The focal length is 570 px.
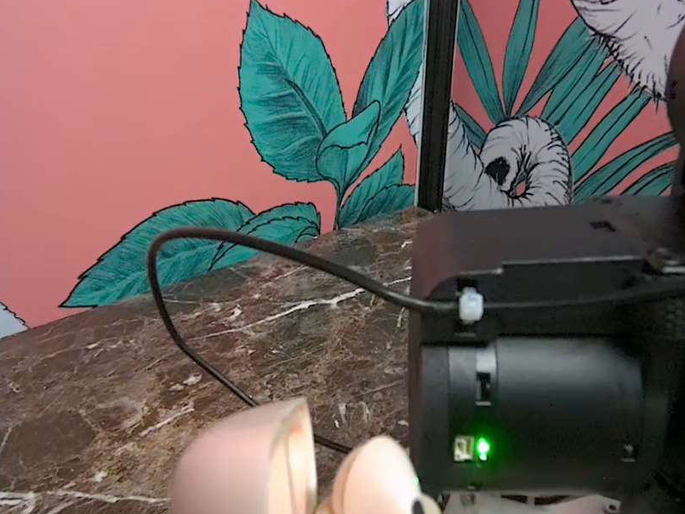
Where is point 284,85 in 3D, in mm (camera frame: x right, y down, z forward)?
(-68, -193, 717)

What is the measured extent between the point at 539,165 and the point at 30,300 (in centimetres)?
63.2

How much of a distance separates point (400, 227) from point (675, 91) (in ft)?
2.070

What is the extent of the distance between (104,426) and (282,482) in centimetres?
40.0

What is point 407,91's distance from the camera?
85.1cm

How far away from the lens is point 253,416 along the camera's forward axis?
0.080 m

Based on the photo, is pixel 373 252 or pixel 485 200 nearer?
pixel 373 252

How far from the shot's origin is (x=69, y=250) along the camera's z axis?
598mm

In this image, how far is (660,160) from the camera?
0.656 meters

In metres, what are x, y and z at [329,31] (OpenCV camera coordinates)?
(-0.013, -0.262, 0.741)

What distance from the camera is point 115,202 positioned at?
618 mm

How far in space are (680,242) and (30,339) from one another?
54.2 centimetres

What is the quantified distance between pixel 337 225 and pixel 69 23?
40.0 cm

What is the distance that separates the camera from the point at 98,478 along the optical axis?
1.241 ft

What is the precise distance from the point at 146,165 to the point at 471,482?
565mm

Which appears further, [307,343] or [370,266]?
[370,266]

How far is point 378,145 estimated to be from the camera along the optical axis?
84.5cm

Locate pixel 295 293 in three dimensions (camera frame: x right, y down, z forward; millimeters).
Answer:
(-48, 37, 611)

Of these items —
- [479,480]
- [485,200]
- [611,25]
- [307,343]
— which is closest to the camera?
[479,480]

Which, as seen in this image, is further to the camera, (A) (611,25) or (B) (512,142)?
(B) (512,142)

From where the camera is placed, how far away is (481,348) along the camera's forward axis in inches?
5.23

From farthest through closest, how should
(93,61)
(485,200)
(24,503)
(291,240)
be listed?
(485,200), (291,240), (93,61), (24,503)

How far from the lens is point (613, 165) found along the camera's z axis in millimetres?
703
